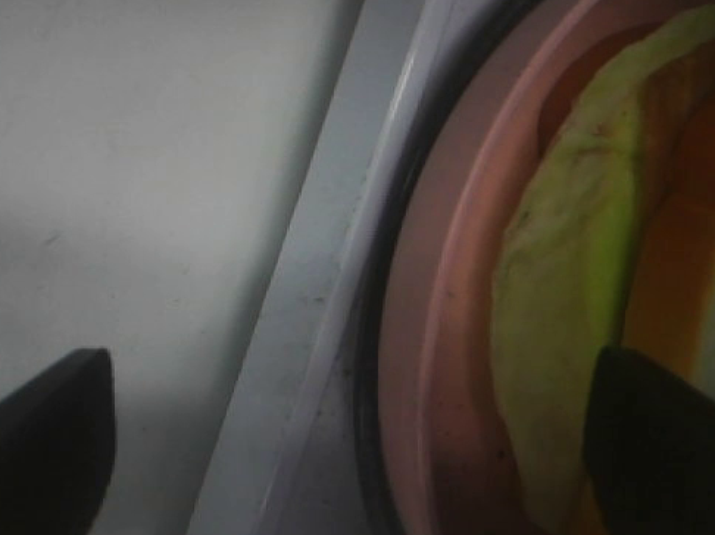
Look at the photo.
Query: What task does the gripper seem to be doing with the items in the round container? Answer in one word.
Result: Picking
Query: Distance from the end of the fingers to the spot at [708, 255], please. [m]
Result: 0.111
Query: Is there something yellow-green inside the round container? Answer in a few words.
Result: Yes, there is.
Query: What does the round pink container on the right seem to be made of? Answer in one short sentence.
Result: It seems to be made of plastic.
